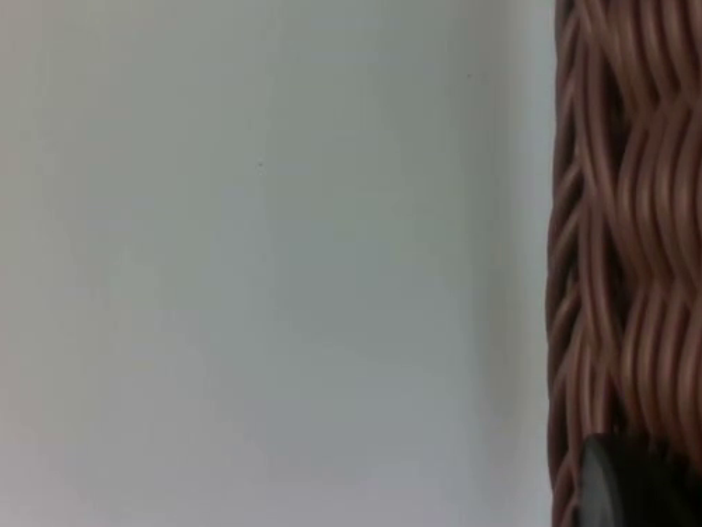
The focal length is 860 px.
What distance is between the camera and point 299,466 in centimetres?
31.6

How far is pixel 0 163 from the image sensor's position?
279 mm

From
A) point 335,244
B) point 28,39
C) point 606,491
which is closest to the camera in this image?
point 606,491

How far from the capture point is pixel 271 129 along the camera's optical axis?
314 mm

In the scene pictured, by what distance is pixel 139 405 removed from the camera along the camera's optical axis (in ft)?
0.966

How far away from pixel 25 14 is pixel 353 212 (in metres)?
0.132

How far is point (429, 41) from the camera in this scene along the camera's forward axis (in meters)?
0.342

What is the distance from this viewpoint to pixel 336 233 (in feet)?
1.062

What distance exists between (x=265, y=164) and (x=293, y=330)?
0.062 meters

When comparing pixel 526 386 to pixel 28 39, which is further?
pixel 526 386

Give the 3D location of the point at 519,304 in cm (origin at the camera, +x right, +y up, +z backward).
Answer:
(6.9, -1.7, -35.6)

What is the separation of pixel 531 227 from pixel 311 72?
0.113 meters

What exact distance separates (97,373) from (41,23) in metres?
0.118

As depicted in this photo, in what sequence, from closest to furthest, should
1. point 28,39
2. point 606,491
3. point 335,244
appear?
point 606,491 → point 28,39 → point 335,244

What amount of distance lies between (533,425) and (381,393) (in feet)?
0.229

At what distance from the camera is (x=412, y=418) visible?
1.100 ft

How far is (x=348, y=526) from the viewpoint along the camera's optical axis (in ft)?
1.059

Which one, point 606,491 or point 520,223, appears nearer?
point 606,491

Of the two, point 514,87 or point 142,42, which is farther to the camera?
point 514,87

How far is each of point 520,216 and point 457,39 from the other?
0.076 meters

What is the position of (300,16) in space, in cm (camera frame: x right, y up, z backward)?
(-1.9, 9.2, -32.0)

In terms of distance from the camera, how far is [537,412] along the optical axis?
0.357 meters

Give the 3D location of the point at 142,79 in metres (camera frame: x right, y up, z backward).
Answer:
(-0.072, 0.064, -0.297)
